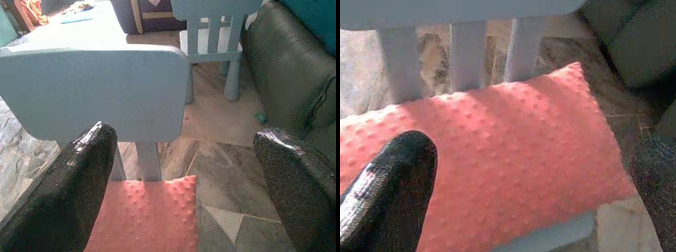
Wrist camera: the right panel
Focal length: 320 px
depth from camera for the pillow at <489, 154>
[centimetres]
39.1 cm
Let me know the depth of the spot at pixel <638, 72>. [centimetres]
85.6 cm
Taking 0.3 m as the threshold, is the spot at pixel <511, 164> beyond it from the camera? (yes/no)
yes
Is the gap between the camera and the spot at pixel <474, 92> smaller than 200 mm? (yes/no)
no
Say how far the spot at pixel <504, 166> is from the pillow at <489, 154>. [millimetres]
24 mm
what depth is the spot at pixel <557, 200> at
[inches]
15.7 in
